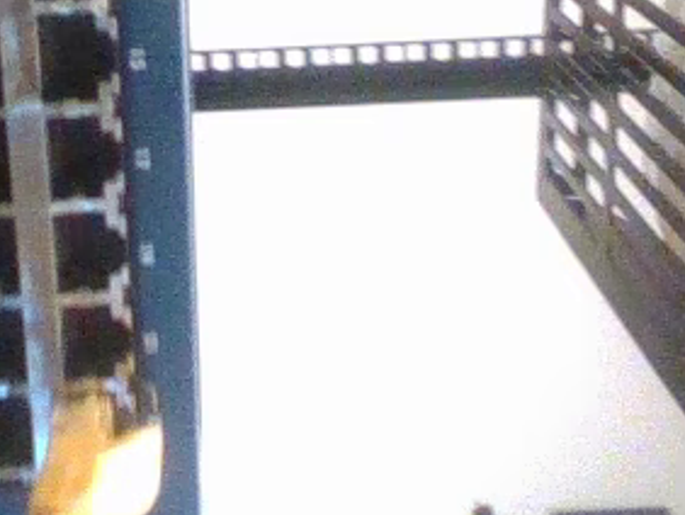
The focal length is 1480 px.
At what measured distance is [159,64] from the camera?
0.194 m

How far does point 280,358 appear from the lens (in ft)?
9.286

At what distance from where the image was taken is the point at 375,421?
9.359ft

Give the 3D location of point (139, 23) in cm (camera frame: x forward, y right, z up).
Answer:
(19.1, -2.6, 3.1)

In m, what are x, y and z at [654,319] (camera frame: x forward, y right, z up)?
(0.507, 0.104, -0.021)

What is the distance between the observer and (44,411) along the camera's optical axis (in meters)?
0.213

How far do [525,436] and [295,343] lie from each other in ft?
3.927

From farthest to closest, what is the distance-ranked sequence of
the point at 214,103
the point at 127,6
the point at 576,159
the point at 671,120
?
the point at 214,103 → the point at 576,159 → the point at 671,120 → the point at 127,6

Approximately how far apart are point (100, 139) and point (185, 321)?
0.030 metres

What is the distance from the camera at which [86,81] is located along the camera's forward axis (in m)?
0.194

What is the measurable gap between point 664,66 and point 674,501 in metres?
3.634

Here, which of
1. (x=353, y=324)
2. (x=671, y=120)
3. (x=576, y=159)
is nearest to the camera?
(x=671, y=120)

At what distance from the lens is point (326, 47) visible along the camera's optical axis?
3.198 feet

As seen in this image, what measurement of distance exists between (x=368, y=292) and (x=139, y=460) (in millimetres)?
2548

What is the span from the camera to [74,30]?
7.50 inches

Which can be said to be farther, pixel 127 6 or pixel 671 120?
pixel 671 120

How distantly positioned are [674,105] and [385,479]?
245.6 centimetres

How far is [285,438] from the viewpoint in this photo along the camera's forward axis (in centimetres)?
288.2

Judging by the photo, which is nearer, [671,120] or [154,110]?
[154,110]

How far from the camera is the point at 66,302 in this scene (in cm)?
20.6

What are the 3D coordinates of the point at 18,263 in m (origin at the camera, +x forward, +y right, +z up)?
(0.203, -0.045, -0.001)

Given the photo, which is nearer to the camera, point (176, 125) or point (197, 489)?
point (176, 125)
